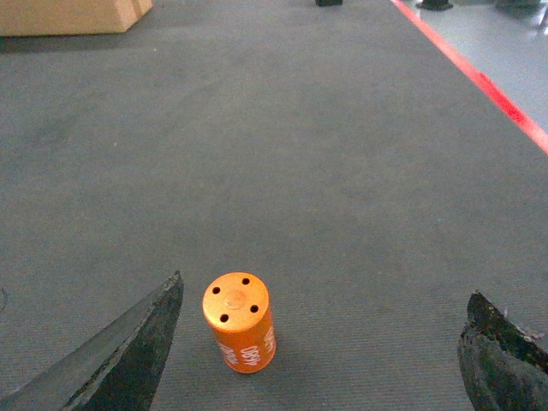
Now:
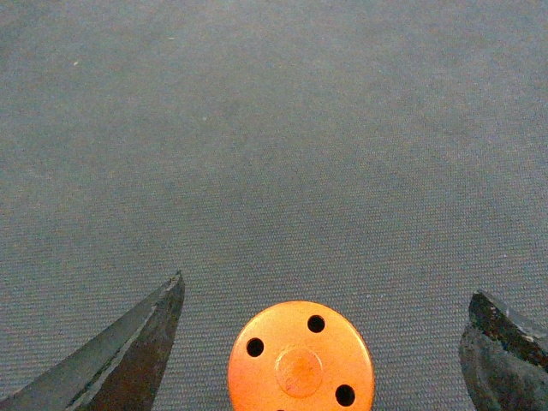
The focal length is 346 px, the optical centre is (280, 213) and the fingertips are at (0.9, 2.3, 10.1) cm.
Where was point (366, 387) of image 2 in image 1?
[264, 306]
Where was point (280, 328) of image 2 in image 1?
[228, 283]
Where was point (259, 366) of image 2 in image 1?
[216, 297]
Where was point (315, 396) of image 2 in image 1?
[241, 308]
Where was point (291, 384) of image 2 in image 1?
[231, 304]
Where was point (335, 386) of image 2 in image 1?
[250, 305]
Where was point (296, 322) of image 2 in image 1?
[236, 281]
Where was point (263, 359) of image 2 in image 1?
[219, 295]
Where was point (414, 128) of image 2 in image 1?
[338, 195]
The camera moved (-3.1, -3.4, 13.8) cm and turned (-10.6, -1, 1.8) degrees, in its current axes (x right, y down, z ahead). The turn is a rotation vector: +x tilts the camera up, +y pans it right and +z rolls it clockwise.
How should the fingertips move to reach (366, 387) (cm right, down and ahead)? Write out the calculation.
In image 1: (264, 306)
Lens distortion: small
Corrected for the turn = (264, 306) rotated by (10.6, 1, -1.8) degrees = (272, 240)
Parallax in y = 240 - 387 = -147 px
Pixels from centre = 240 - 213 = 27 px
Depth = (focal length * move down - pixels from centre * move ahead) / parallax = (346 * (-3.4) - 27 * 13.8) / (-147) = (-1176.4 - 372.6) / (-147) = -1549 / (-147) = 10.5 cm
Right of the camera = (x - centre x) * depth / focal length = (366 - 280) * 10.5 / 346 = 2.6 cm
Down from the camera = (y - centre y) * depth / focal length = (387 - 213) * 10.5 / 346 = 5.3 cm
Offset = (right, down, depth) - fingertips = (2.6, 5.3, 10.5) - (0.9, 2.3, 10.1) = (1.7, 3.0, 0.4) cm
Would the fingertips close on that exact spot? no
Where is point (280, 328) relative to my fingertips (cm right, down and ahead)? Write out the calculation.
In image 1: (228, 283)
Lens distortion: small
Corrected for the turn = (228, 283) rotated by (10.6, 1, -1.8) degrees = (236, 219)
Parallax in y = 219 - 328 = -109 px
Pixels from centre = 219 - 213 = 6 px
Depth = (focal length * move down - pixels from centre * move ahead) / parallax = (346 * (-3.4) - 6 * 13.8) / (-109) = (-1176.4 - 82.8) / (-109) = -1259.2 / (-109) = 11.6 cm
Right of the camera = (x - centre x) * depth / focal length = (280 - 280) * 11.6 / 346 = 0.0 cm
Down from the camera = (y - centre y) * depth / focal length = (328 - 213) * 11.6 / 346 = 3.9 cm
Offset = (right, down, depth) - fingertips = (0.0, 3.9, 11.6) - (0.9, 2.3, 10.1) = (-0.9, 1.6, 1.5) cm
Would the fingertips close on that exact spot? no
